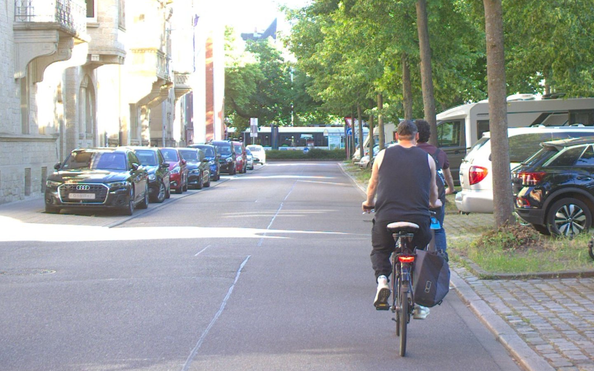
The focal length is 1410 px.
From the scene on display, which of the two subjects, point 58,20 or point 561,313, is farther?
point 58,20

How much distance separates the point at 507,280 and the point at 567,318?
10.5 ft

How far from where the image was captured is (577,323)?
11.8 meters

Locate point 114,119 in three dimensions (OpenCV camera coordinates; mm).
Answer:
(-6797, -2446, 52672)

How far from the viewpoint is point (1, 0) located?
33468 millimetres

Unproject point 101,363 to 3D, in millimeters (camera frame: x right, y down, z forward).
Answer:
(-1360, 1228, 9867)

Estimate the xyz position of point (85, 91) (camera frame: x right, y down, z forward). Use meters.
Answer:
(-6.73, -2.99, 45.21)

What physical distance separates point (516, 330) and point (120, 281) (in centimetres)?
523

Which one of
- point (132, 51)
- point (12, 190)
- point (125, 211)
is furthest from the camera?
point (132, 51)

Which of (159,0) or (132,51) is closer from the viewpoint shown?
(132,51)

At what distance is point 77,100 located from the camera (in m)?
44.8

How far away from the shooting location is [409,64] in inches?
1811

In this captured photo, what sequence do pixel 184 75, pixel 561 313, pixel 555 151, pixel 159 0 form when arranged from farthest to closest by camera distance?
1. pixel 184 75
2. pixel 159 0
3. pixel 555 151
4. pixel 561 313

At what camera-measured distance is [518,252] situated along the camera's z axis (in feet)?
58.2

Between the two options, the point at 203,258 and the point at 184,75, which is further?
the point at 184,75

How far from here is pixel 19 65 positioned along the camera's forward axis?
35302mm

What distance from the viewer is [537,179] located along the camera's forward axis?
69.5 ft

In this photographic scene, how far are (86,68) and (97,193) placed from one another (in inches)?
606

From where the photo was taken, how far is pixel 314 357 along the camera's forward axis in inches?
402

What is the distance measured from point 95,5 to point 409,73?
10.4m

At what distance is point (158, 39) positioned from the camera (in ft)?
189

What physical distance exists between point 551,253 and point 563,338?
655 centimetres

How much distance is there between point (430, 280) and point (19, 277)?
24.7ft
